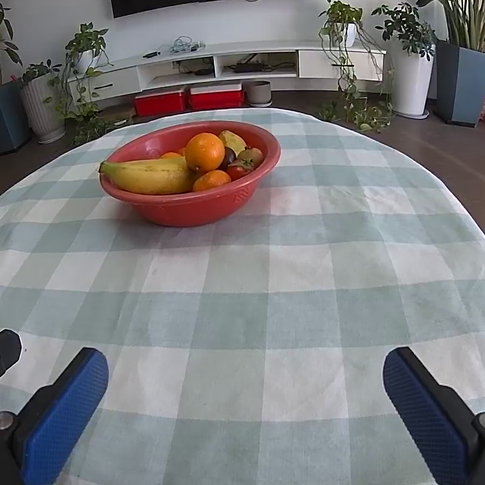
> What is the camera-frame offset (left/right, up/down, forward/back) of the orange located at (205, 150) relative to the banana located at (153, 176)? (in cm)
4.6 cm to the right, 2.7 cm up and 0.8 cm forward
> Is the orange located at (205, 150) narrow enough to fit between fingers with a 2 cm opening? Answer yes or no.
No
